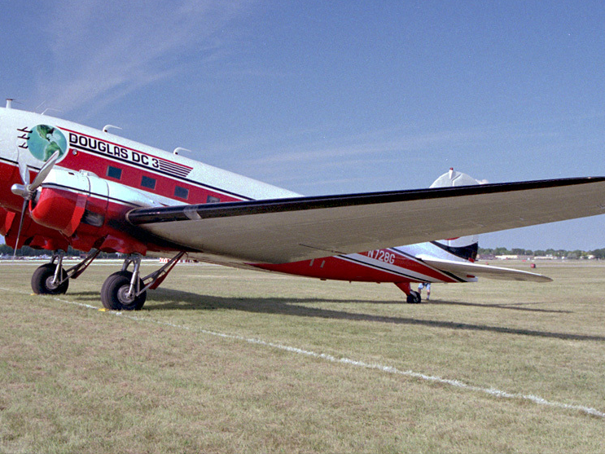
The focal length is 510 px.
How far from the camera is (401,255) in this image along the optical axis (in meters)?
15.6

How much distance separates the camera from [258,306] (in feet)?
44.1

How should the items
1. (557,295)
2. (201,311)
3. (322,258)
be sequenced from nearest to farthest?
1. (201,311)
2. (322,258)
3. (557,295)

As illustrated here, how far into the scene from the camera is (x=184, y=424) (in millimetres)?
3761

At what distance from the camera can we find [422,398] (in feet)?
15.8

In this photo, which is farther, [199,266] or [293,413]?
[199,266]

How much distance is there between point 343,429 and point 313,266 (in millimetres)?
10478

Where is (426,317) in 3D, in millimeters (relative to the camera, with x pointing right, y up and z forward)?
(2908, -2136, 12308)

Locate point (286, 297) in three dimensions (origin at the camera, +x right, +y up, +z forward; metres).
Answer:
(-0.56, -2.37, 17.11)

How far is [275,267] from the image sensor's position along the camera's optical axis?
14.0 meters

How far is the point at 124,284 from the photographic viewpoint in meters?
10.9

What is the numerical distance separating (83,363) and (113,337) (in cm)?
188

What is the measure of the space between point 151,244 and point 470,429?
357 inches

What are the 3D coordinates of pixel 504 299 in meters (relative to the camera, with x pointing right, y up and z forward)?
(7.68, -2.77, 20.08)

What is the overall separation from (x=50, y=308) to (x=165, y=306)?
2619mm

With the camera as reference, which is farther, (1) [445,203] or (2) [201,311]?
(2) [201,311]

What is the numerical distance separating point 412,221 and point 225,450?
6.51 m

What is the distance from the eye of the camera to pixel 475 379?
228 inches

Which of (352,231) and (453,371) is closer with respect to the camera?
(453,371)

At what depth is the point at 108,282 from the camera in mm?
10778

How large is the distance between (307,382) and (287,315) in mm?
6264

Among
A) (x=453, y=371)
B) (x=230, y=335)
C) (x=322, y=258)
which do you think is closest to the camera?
(x=453, y=371)

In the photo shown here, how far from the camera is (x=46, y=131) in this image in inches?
433
